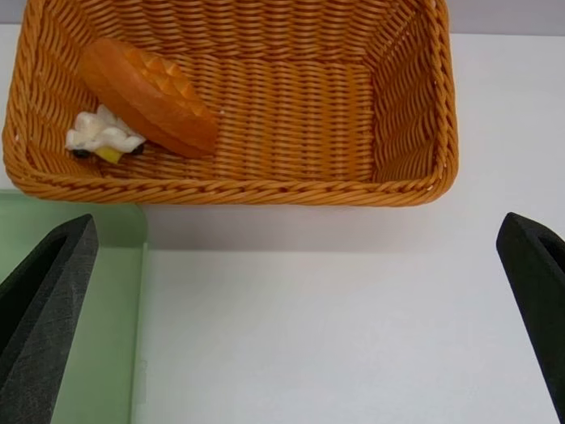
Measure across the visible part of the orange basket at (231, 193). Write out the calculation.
Actual span ≈ 29.8 cm
Opposite edges: (11, 82), (453, 82)
Span in pixels = 453 - 11 = 442 px
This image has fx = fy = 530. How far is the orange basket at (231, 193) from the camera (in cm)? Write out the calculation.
Distance = focal length × actual span / span in pixels = 530 × 29.8 / 442 = 35.7 cm
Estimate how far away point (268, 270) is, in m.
0.41
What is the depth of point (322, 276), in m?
0.41
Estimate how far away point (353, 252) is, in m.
0.41
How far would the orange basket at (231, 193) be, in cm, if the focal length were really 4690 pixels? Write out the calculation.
Distance = focal length × actual span / span in pixels = 4690 × 29.8 / 442 = 316.2 cm
